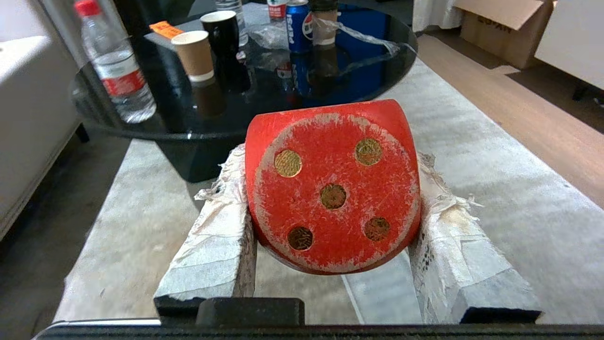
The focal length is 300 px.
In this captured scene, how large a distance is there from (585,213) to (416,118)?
0.625m

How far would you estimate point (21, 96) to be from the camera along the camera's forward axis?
92.3 centimetres

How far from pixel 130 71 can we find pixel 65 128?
2.584ft

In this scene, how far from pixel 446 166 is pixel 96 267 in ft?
3.715

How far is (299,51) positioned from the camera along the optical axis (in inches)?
31.33

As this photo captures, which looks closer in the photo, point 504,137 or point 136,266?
point 136,266

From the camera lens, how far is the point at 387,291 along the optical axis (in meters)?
0.735

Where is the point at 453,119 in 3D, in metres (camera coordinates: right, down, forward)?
(0.615, -0.217, 1.238)

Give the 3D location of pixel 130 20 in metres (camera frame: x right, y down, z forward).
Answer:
(-1.028, -0.907, 1.798)

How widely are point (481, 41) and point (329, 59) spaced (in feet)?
4.810

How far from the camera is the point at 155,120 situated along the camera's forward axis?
60.1 centimetres

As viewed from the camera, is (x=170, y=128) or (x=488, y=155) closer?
(x=170, y=128)

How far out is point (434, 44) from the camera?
1848mm

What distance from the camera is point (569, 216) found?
844 millimetres

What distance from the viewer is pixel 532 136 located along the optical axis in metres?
1.126

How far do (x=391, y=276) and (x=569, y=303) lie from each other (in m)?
0.388

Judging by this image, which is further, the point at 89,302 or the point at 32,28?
the point at 32,28

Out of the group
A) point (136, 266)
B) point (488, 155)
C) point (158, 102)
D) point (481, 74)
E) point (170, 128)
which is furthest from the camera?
point (481, 74)

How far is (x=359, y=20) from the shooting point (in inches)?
37.44

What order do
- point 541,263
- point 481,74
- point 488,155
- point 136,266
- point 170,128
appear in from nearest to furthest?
point 170,128
point 541,263
point 136,266
point 488,155
point 481,74

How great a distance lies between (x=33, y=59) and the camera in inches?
39.70

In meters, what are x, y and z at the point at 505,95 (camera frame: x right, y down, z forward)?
(0.934, -0.356, 1.388)

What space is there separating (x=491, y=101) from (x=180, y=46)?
1.321 m
